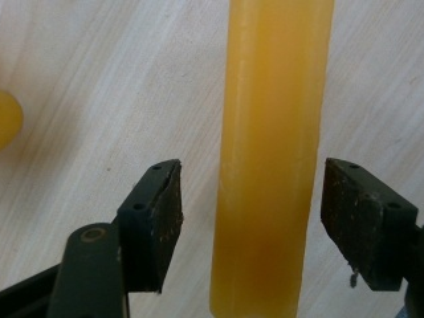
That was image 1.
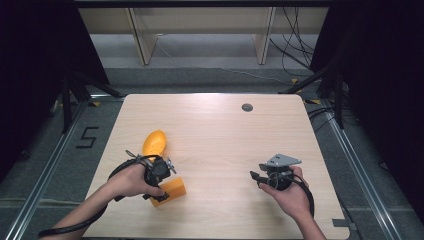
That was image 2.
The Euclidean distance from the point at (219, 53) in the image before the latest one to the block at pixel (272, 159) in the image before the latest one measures 8.8 centimetres.
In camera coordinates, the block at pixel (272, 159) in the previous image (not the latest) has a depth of 8.1 centimetres.
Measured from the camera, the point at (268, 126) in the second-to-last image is 8.1 centimetres away.
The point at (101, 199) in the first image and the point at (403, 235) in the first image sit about 14.5 centimetres from each other.
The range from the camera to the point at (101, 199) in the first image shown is 16.3 centimetres.
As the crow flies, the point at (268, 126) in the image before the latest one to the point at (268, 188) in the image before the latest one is 1.8 centimetres.
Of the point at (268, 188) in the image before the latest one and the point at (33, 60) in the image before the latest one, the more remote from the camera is the point at (33, 60) in the image before the latest one.
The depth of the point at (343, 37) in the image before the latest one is 14.2 centimetres.
